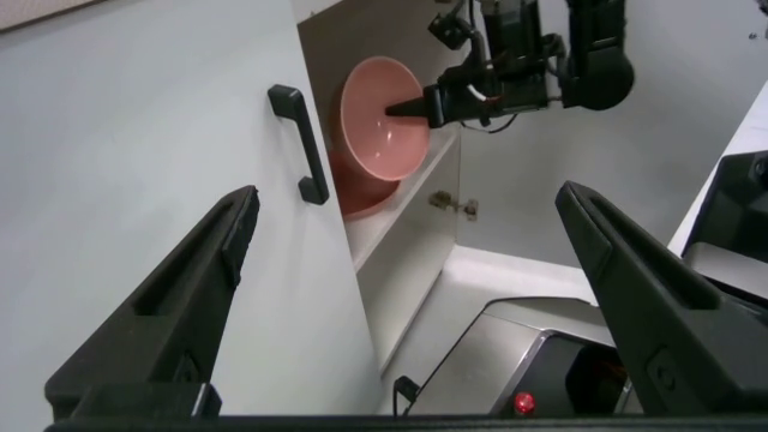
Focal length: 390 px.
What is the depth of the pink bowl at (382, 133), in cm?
48.2
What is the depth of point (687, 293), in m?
0.085
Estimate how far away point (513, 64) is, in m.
0.407
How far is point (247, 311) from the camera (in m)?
0.307
